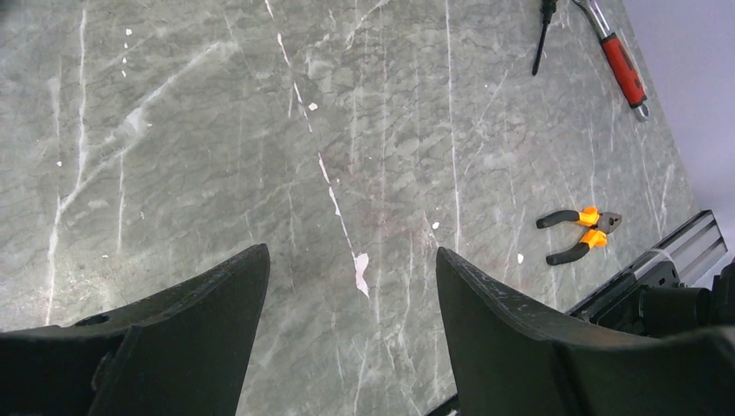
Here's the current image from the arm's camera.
How far is pixel column 316, row 355 to pixel column 519, row 33 (inches)? No need to be exact.
=> 17
Out of pixel column 471, row 281 and pixel column 330, row 320, which one is the farther away?
=> pixel column 330, row 320
At what distance from the camera does pixel column 519, row 33 appear (inches)? No need to be exact.
=> 17
Need depth of pixel column 316, row 355 from the camera. In inches, please. No need to be exact.
=> 10
